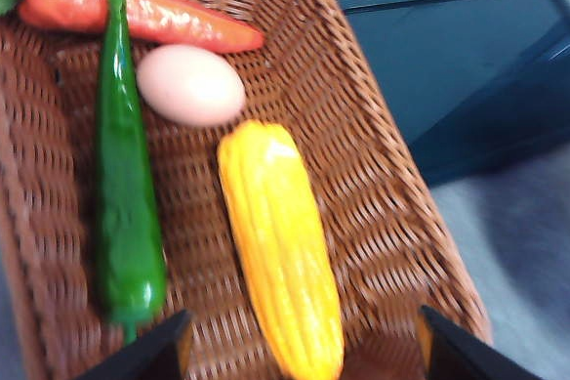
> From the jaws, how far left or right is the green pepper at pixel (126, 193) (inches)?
I'd say 3.6 inches left.
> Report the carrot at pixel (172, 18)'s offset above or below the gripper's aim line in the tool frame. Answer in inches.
It's 3.4 inches up in the gripper's frame.
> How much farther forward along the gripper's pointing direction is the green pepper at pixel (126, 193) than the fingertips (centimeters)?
It's 10.7 centimeters.
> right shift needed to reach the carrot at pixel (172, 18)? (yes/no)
No.
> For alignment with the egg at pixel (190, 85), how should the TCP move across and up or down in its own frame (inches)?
You'd move 2.5 inches left and 2.0 inches up.
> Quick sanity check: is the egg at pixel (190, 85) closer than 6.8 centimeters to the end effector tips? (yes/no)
No.
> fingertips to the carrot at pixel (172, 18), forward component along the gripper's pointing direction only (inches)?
I'd say 6.8 inches.
